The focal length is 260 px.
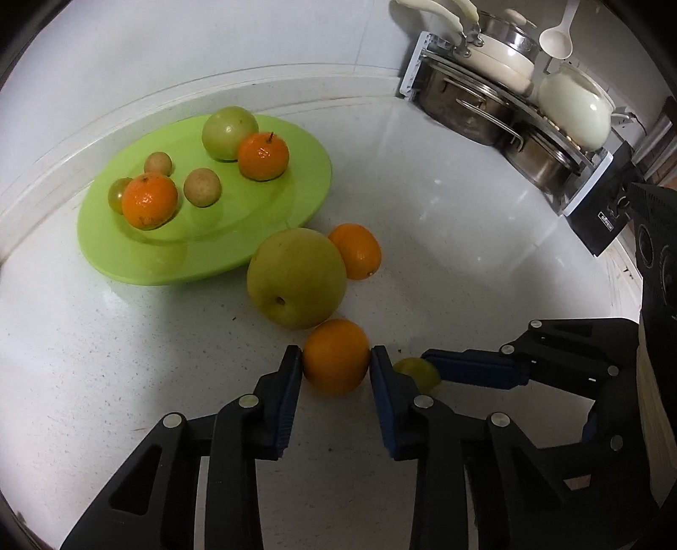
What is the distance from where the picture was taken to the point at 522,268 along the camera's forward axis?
214 mm

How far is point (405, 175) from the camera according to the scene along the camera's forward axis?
24.4 cm

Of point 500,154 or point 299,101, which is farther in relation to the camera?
point 500,154

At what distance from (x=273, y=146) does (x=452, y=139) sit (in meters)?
0.34

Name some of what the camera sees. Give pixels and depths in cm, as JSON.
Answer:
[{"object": "plate", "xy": [275, 203], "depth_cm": 17.1}, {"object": "orange", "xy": [336, 356], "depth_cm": 10.5}, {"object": "large pear", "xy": [296, 277], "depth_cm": 10.8}, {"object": "tabletop", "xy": [444, 236], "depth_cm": 20.6}]

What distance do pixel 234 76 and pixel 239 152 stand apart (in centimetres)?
16.4

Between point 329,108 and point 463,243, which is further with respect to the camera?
point 329,108

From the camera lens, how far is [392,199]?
0.22m

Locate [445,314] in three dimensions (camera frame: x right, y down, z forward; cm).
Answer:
(7.4, 1.8, 16.4)

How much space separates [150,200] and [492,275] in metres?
0.27

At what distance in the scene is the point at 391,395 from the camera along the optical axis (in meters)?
0.08

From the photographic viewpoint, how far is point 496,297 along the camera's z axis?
18.3 centimetres

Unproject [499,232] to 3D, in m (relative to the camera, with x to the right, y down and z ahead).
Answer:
(0.174, -0.059, 0.234)

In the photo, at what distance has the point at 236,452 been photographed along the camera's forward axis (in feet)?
0.17

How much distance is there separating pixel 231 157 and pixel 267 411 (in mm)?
195

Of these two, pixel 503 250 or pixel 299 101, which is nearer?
pixel 503 250

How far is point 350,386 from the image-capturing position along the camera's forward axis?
4.29 inches

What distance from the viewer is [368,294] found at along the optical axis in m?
0.16
